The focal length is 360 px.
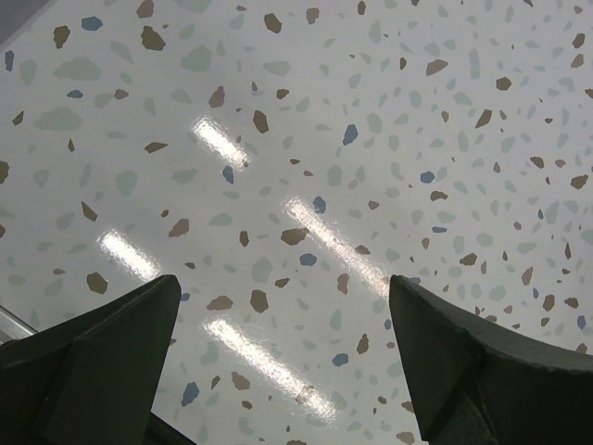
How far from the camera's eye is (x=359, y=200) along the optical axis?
344 mm

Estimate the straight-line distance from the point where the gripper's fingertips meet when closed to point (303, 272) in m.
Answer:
0.18

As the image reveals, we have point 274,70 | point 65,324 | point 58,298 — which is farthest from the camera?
point 274,70

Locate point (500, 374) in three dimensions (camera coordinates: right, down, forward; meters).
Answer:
(0.038, 0.028, 0.068)

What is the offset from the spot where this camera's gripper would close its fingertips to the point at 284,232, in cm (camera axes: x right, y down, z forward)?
(-0.8, -1.8, 18.1)

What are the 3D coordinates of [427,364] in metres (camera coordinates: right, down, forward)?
(0.037, 0.041, 0.106)

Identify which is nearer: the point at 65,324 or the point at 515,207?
the point at 65,324

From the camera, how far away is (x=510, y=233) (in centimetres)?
37.8

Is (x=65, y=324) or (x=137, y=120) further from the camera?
(x=137, y=120)

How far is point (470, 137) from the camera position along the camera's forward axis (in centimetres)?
36.8

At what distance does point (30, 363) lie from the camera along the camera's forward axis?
67 mm

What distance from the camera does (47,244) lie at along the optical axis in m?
0.29

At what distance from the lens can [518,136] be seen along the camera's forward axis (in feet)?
1.25

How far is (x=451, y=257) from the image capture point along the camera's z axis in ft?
1.19

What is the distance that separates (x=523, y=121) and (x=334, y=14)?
0.746ft

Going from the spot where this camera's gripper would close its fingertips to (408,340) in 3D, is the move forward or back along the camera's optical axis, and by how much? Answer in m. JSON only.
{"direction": "back", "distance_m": 0.024}

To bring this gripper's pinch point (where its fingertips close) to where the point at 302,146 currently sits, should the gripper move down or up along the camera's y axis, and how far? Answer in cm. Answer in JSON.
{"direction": "up", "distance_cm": 9.7}

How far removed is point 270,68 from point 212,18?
0.07 meters

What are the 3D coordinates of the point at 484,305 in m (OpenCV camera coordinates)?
(0.188, 0.083, 0.371)

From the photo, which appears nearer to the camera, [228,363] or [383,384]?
[228,363]

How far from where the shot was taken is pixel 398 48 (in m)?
0.35

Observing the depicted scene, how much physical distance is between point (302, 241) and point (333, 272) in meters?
0.04

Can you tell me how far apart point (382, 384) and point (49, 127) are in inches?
14.60

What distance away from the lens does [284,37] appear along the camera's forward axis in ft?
1.08

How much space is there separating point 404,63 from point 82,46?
28.9cm

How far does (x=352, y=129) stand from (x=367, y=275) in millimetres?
140

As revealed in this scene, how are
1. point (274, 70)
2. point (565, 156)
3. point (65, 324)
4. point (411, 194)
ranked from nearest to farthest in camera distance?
1. point (65, 324)
2. point (274, 70)
3. point (411, 194)
4. point (565, 156)
